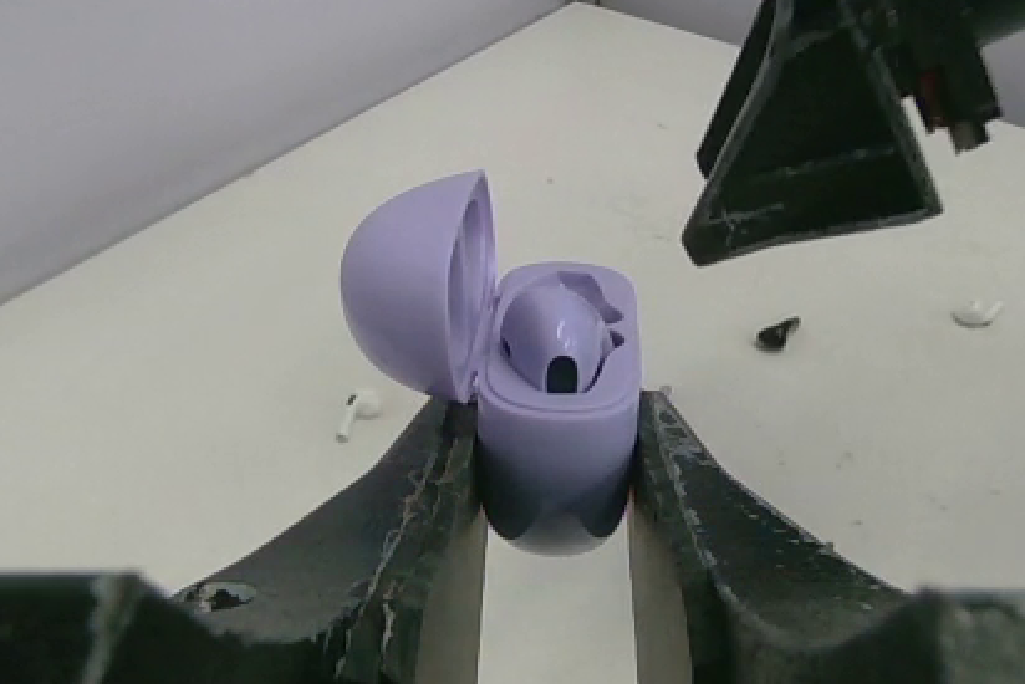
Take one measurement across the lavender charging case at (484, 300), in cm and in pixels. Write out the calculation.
Physical size: about 4.7 cm
Opposite edges: (406, 194), (626, 492)
Size in pixels = sqrt((626 - 406)^2 + (492 - 194)^2) = 370 px
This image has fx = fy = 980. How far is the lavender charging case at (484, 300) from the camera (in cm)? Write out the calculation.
Depth = focal length * physical size / size in pixels = 980 * 4.7 / 370 = 12.4 cm
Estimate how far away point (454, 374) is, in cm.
11.8
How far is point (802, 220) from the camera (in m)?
0.30
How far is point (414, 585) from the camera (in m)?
0.08
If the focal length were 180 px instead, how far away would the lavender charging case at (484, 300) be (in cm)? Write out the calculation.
Depth = focal length * physical size / size in pixels = 180 * 4.7 / 370 = 2.3 cm
